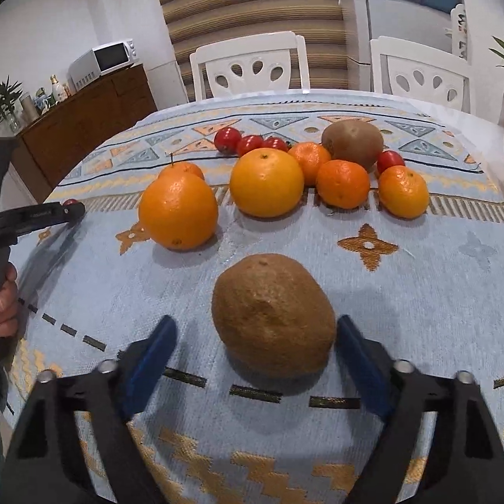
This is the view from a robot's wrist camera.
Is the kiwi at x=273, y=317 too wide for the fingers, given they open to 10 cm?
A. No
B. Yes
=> A
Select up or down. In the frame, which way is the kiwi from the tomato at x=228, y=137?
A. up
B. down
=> B
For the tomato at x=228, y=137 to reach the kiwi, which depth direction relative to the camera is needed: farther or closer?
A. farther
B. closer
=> B
